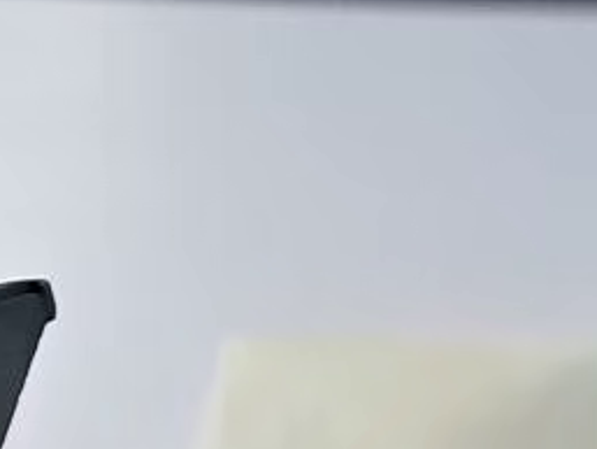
what is distance of the point at (x=277, y=433) to the camera
[millimetres]
I'd say 195 mm.
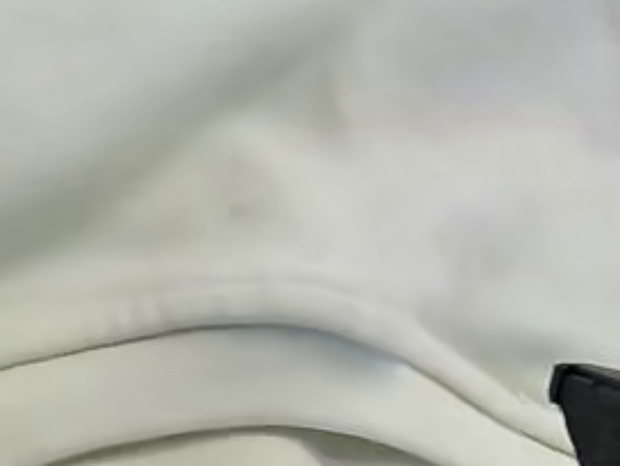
what is distance of the point at (x=546, y=242) to the camera
[millimetres]
I'd say 154 mm.
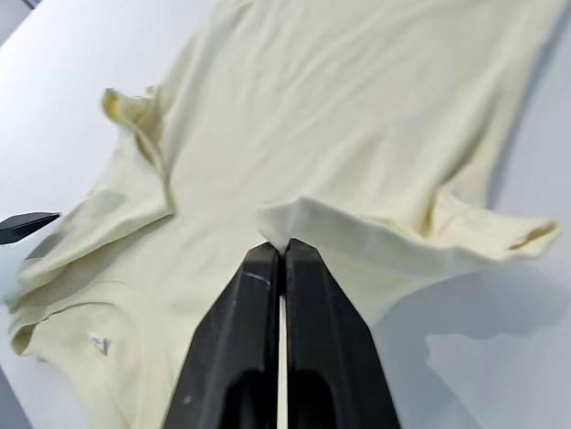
what is distance of the point at (x=477, y=178) to the camera
[millimetres]
I'd say 149 mm.
